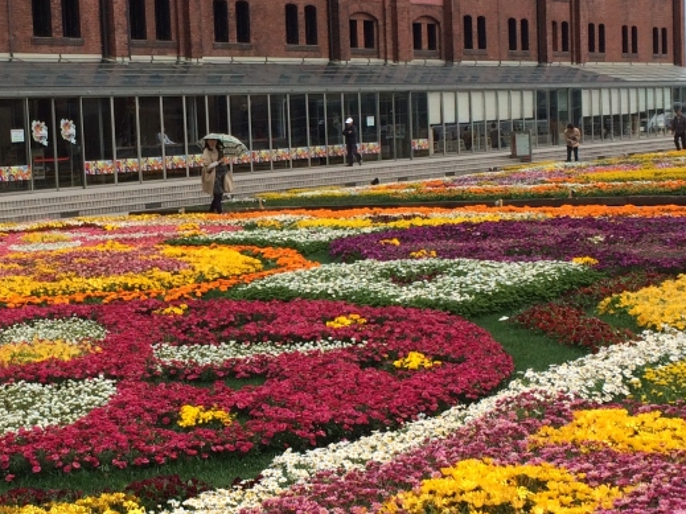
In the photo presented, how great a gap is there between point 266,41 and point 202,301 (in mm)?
37582

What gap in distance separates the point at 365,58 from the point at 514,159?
29.3ft

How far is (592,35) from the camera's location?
75208mm

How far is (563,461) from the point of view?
8385mm

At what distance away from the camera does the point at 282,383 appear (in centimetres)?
1085

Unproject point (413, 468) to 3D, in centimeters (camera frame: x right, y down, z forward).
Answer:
(44, 137, 834)

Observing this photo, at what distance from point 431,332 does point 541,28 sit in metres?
59.2

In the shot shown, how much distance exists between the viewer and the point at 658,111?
70.8 metres

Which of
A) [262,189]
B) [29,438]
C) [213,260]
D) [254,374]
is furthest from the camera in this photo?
[262,189]

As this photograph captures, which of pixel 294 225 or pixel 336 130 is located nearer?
pixel 294 225

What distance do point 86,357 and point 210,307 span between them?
286 centimetres

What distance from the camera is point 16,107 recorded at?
119ft

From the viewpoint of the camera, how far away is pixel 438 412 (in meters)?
10.3

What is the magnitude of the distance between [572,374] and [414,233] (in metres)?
11.0

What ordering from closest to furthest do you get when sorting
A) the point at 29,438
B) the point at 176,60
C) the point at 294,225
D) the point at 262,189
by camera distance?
the point at 29,438 → the point at 294,225 → the point at 262,189 → the point at 176,60

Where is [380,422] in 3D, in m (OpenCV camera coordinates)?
(0.27, 1.27, 9.85)

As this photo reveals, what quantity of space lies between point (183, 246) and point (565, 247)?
6387mm

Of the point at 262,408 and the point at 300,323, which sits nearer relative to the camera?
the point at 262,408

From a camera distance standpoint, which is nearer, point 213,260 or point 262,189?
point 213,260

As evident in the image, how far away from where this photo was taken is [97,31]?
44.2 metres

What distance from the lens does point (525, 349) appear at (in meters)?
12.9

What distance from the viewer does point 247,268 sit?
18500 mm

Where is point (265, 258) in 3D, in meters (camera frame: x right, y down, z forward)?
(-1.24, 0.02, 19.97)
